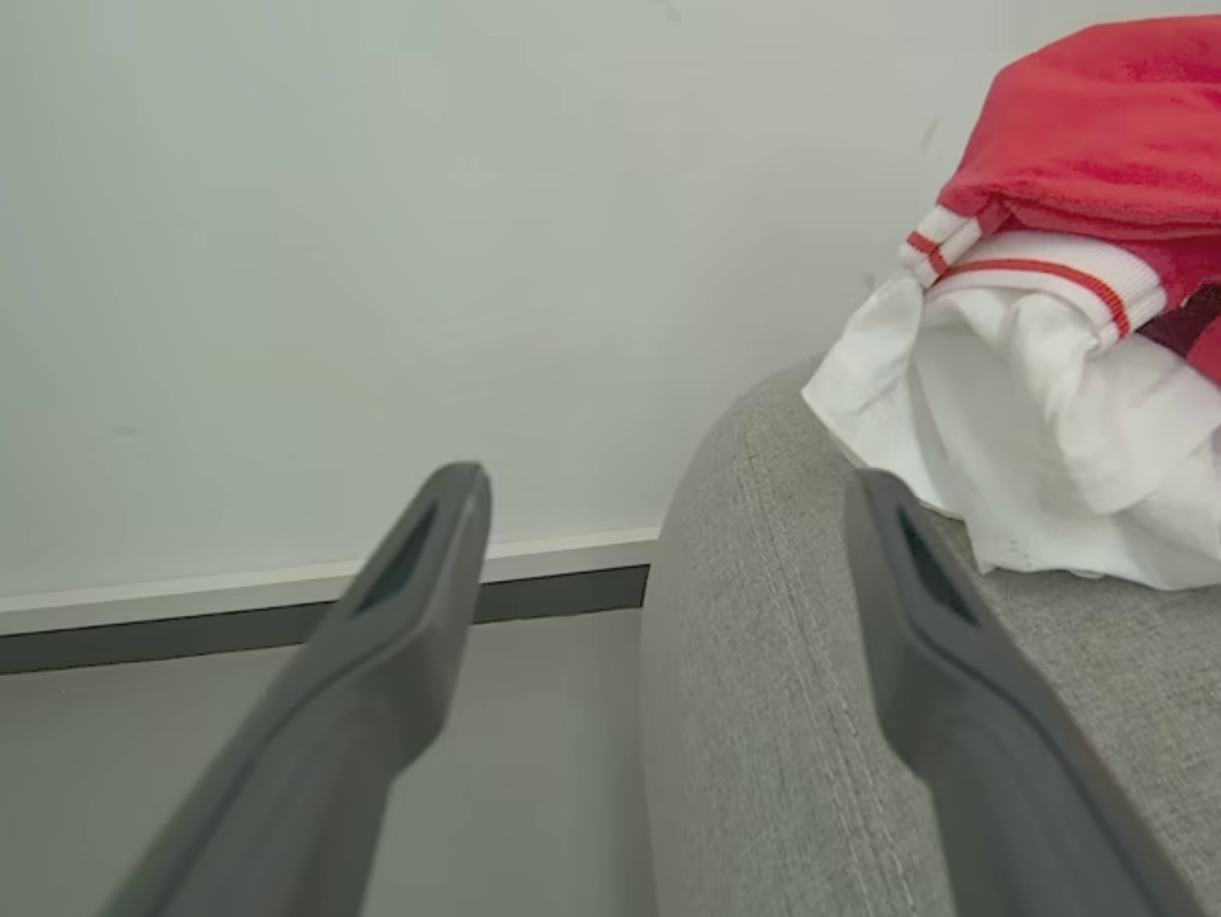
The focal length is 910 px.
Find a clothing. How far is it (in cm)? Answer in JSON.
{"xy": [989, 388], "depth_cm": 21.6}
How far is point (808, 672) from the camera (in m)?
0.230
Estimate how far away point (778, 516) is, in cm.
27.8
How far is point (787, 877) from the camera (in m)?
0.201
